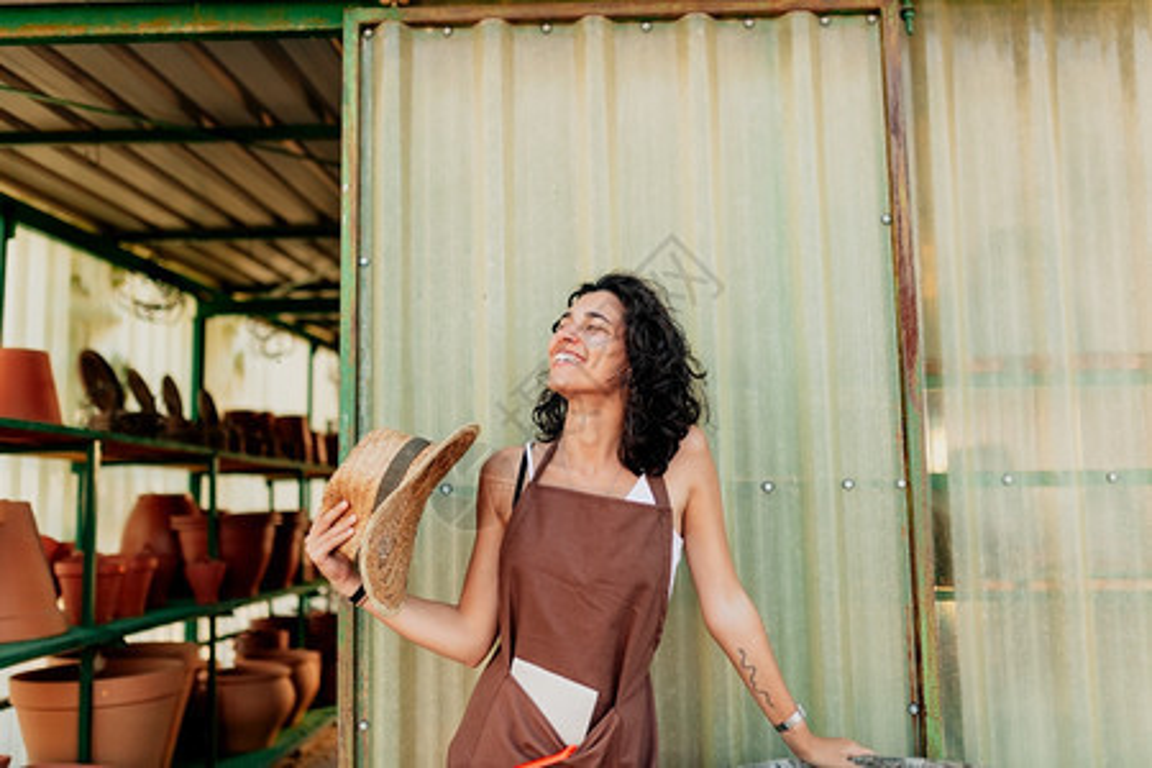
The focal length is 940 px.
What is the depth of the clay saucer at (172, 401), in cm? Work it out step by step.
Opposite edges: (167, 374), (176, 422)
Physical size ≈ 23.2 cm
Apparent size = √((176 − 167)² + (422 − 374)²) = 49 px
Depth = focal length × physical size ÷ apparent size = 940 × 23.2 ÷ 49 = 445.1 cm
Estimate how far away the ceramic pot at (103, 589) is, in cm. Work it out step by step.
Opposite edges: (53, 572), (124, 572)
Physical size ≈ 25.3 cm
Apparent size = 124 − 53 = 71 px
Depth = focal length × physical size ÷ apparent size = 940 × 25.3 ÷ 71 = 335.0 cm
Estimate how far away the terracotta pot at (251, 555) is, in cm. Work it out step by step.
Opposite edges: (248, 512), (248, 597)
Physical size ≈ 39.2 cm
Apparent size = 597 − 512 = 85 px
Depth = focal length × physical size ÷ apparent size = 940 × 39.2 ÷ 85 = 433.5 cm
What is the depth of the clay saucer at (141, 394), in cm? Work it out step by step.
Opposite edges: (128, 367), (154, 415)
Physical size ≈ 24.3 cm
Apparent size = √((154 − 128)² + (415 − 367)²) = 55 px
Depth = focal length × physical size ÷ apparent size = 940 × 24.3 ÷ 55 = 415.3 cm
